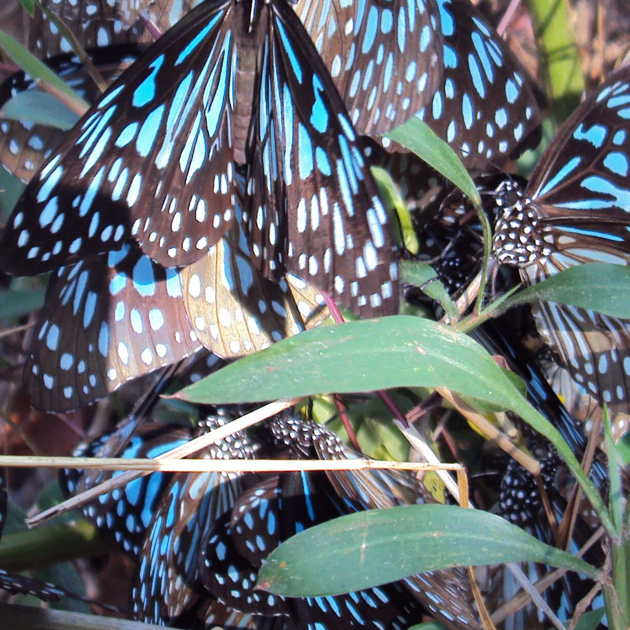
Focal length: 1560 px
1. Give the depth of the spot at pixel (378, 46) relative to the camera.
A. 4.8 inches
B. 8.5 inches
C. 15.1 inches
B.
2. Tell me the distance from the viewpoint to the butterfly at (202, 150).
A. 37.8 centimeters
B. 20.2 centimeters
B.
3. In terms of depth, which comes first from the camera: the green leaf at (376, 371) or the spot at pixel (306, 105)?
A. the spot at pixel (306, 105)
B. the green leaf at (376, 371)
B.
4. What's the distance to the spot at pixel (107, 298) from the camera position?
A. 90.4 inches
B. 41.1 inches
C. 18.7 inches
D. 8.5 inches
D.
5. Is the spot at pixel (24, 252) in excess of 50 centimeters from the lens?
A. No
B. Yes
A.
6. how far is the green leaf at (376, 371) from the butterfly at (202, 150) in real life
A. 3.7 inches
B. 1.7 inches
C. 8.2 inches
B.
